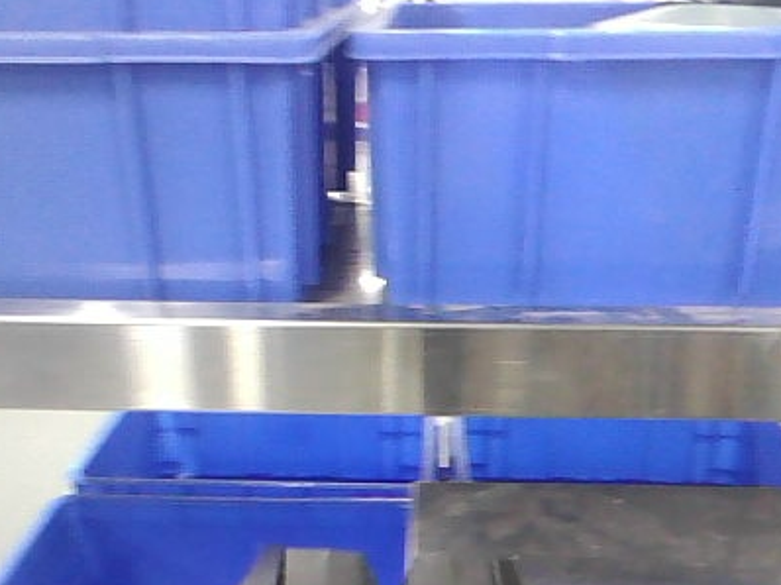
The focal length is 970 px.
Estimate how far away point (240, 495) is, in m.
1.18
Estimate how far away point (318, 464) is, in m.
1.44
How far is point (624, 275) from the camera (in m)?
0.60
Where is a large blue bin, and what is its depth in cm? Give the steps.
Location: (50, 163)
Opposite edges: (54, 31), (66, 298)
Size in pixels = sqrt((66 - 54)**2 + (298 - 31)**2) = 267 px
Actual size ~ 15.8 cm
Distance from the camera = focal length * actual size / size in pixels = 970 * 15.8 / 267 = 57.4 cm
